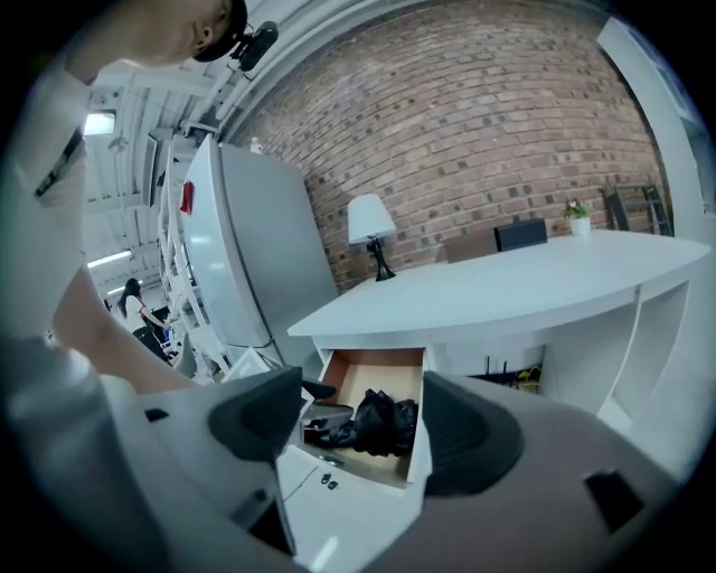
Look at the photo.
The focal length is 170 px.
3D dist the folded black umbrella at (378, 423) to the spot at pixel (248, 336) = 51.6 cm
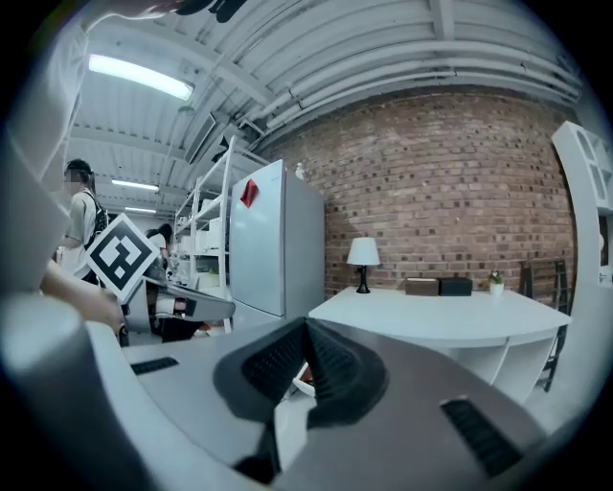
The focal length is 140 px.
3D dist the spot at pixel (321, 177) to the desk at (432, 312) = 132.3 cm
